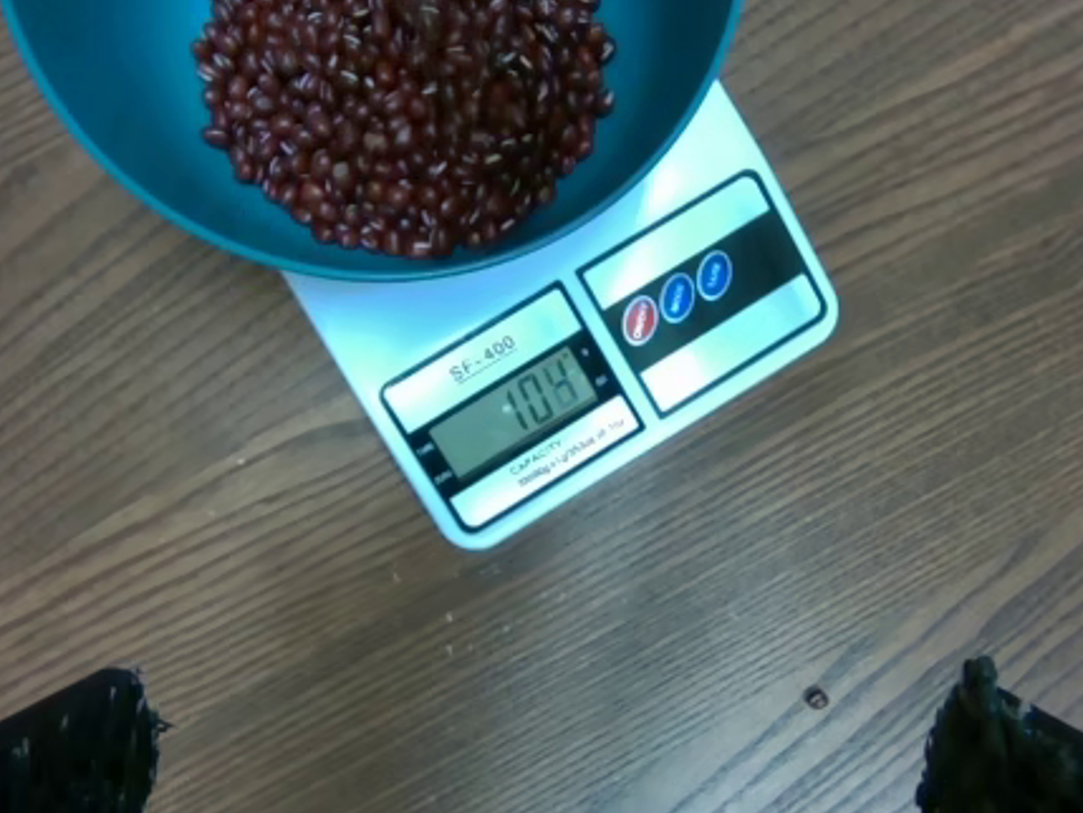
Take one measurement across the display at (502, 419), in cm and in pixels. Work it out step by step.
True size ≈ 5.2 cm
Opposite edges: (444, 455), (583, 371)
Size in the image = √((583 - 444)² + (455 - 371)²) = 162 px
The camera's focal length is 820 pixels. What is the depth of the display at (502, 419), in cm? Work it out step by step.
Distance = focal length · true size / size in the image = 820 · 5.2 / 162 = 26.3 cm
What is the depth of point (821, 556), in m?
0.289
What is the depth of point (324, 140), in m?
0.224
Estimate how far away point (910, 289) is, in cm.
29.2
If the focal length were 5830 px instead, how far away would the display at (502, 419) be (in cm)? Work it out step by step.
Distance = focal length · true size / size in the image = 5830 · 5.2 / 162 = 187.1 cm
